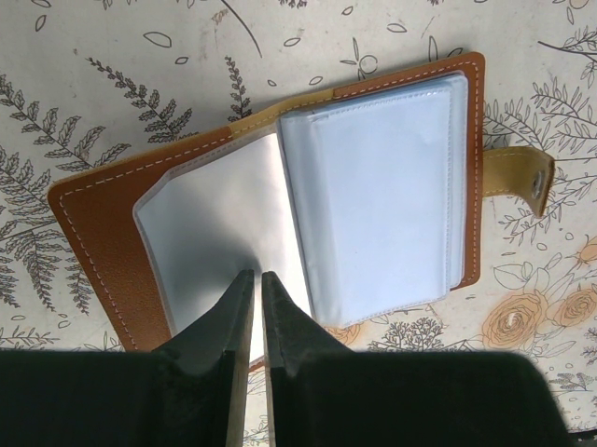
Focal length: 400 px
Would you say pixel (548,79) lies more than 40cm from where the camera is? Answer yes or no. no
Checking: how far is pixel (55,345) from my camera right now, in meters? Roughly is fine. about 0.16m
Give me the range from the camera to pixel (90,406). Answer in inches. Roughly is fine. about 1in
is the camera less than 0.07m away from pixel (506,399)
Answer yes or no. yes
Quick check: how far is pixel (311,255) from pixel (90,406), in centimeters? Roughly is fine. about 13cm
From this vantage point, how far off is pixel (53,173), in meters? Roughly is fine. about 0.13m
